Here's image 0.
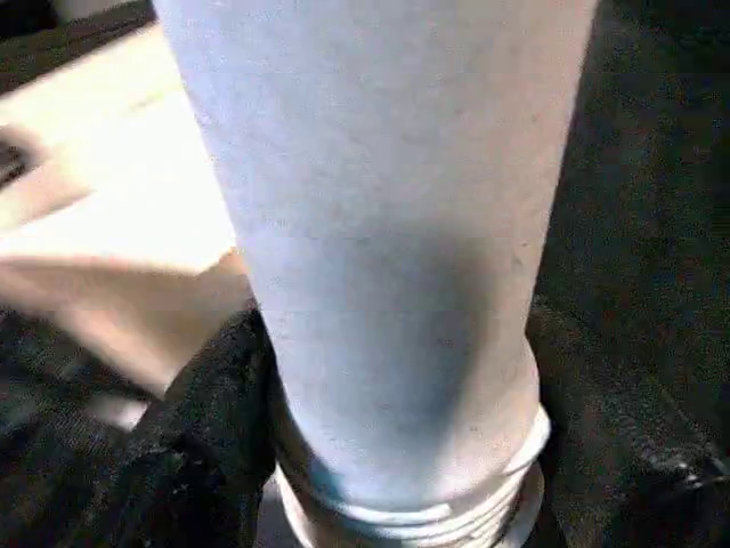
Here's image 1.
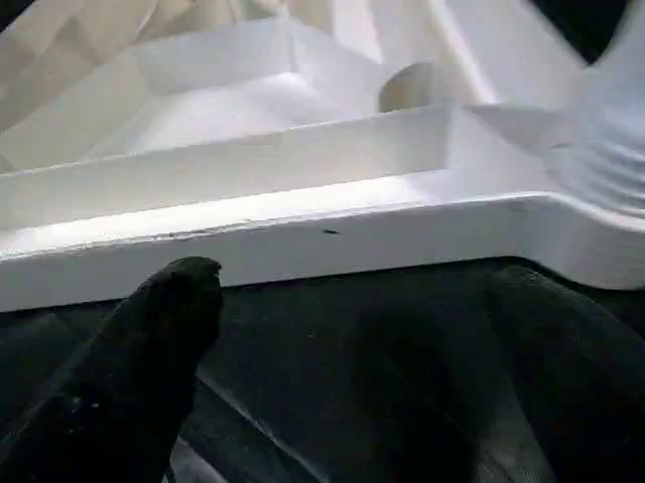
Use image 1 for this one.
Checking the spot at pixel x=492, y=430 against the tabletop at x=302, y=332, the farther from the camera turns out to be the tabletop at x=302, y=332.
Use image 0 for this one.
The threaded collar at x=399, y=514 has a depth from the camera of seven centimetres.
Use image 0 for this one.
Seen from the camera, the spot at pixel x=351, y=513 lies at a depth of eight centimetres.
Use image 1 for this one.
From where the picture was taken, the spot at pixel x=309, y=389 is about fourteen centimetres away.
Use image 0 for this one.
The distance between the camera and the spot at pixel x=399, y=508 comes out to seven centimetres.
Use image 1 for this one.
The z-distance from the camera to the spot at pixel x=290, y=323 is sixteen centimetres.
